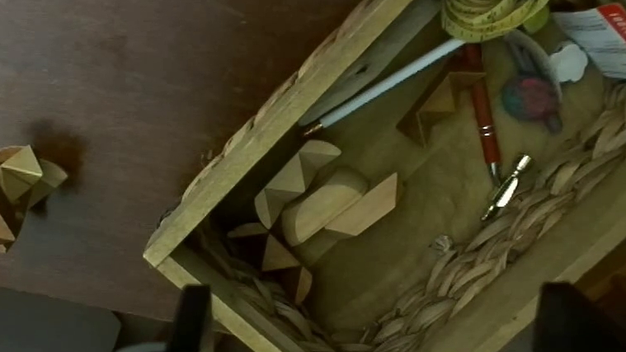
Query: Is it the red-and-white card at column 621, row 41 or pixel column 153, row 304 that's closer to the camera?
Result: The red-and-white card at column 621, row 41.
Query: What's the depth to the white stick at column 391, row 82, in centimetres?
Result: It's roughly 41.5 cm from the lens.
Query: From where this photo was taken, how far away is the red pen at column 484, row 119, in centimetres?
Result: Roughly 44.0 cm.
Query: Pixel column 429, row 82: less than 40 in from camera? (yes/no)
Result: yes
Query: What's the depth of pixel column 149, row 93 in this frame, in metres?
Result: Roughly 0.423 m.
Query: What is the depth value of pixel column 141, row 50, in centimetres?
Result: Roughly 41.7 cm from the viewpoint.
